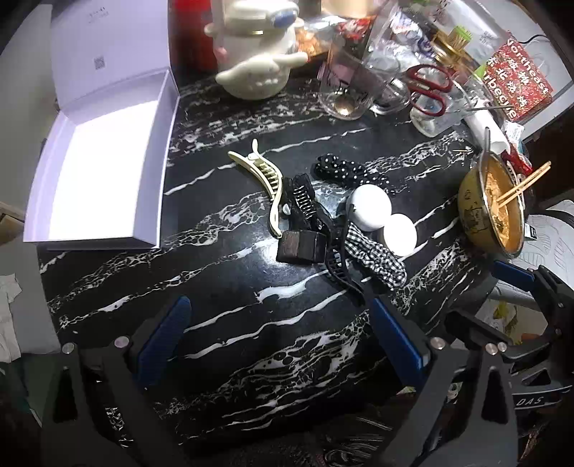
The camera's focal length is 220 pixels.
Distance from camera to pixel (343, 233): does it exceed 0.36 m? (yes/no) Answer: No.
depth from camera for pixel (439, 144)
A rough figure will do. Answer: 30 cm.
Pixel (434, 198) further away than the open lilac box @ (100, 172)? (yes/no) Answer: Yes.
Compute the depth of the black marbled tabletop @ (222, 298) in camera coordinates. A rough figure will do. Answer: 22 cm.
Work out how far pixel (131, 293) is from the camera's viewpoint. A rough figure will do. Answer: 21 cm.
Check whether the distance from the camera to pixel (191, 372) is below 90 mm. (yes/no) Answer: No.
